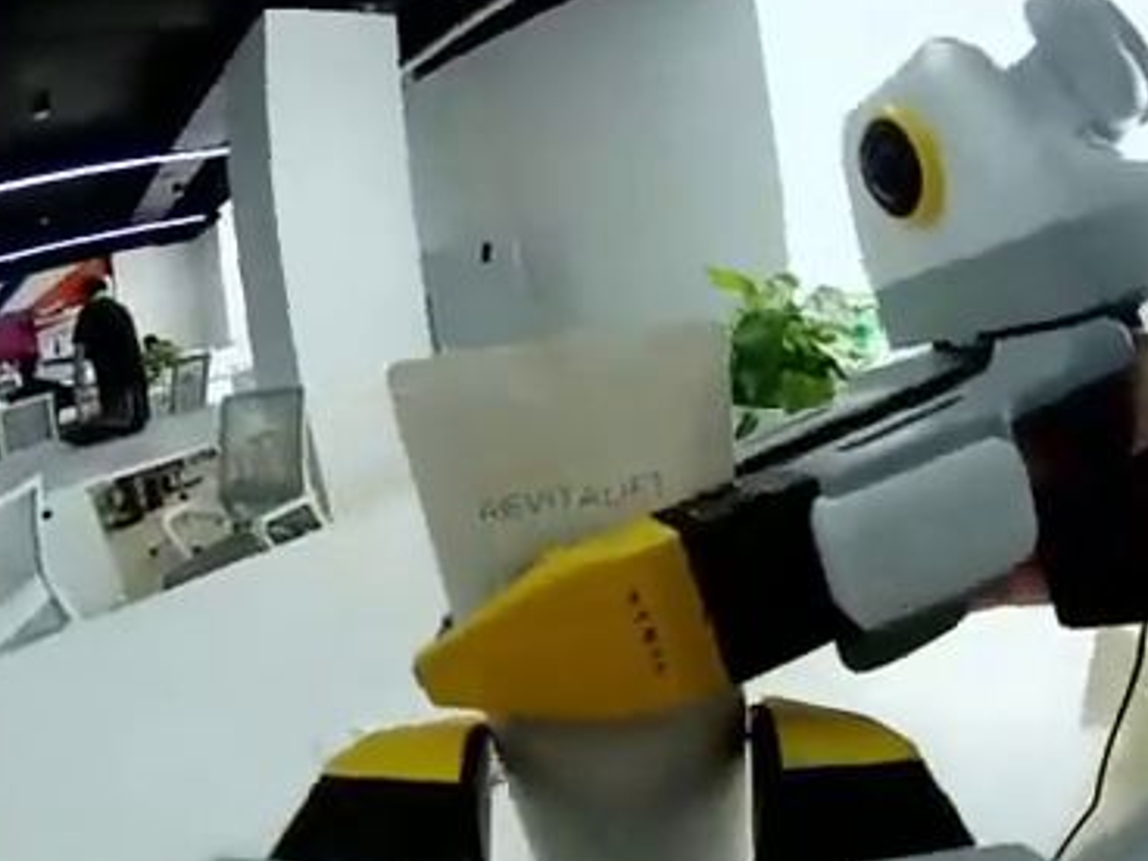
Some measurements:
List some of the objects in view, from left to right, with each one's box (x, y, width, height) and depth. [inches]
1. gray mesh chair: [162, 387, 162, 203], 78.7 in
2. white office chair: [168, 353, 44, 62], 129.2 in
3. green potted plant: [708, 268, 172, 172], 41.4 in

